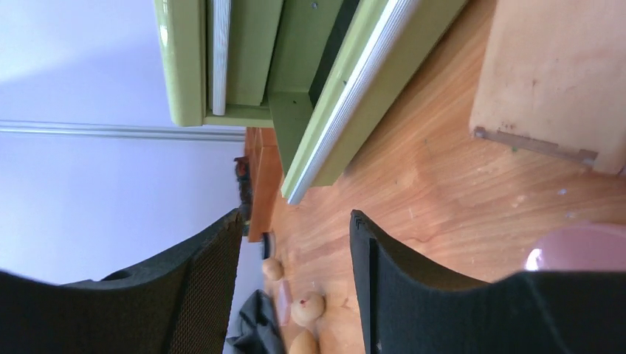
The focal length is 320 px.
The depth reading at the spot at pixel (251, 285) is 0.899 m.
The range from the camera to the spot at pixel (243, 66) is 0.313 m.
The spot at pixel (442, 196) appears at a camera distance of 0.191 m.
